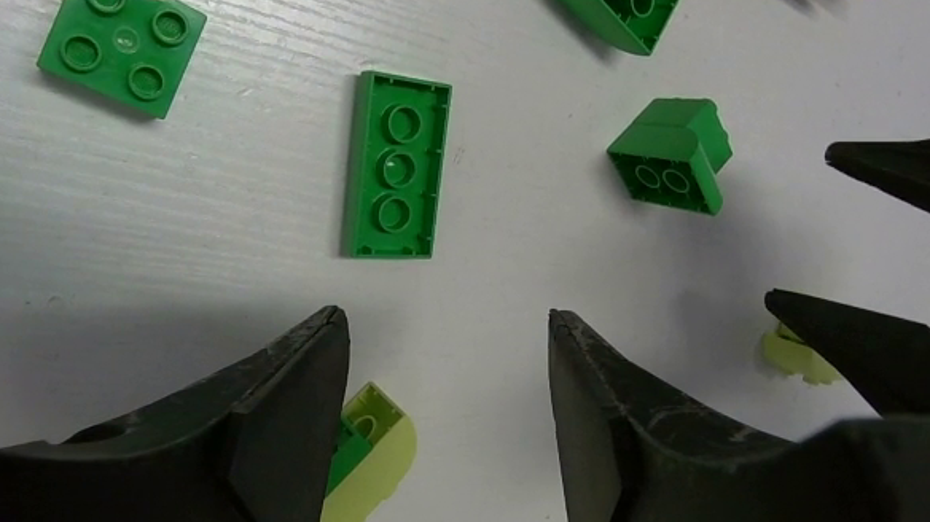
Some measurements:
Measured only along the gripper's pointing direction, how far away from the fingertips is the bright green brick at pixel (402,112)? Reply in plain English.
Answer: About 0.097 m, forward only.
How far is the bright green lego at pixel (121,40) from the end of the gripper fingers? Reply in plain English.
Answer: It's 0.113 m.
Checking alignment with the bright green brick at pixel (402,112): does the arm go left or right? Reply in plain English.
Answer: Left for the bright green brick at pixel (402,112).
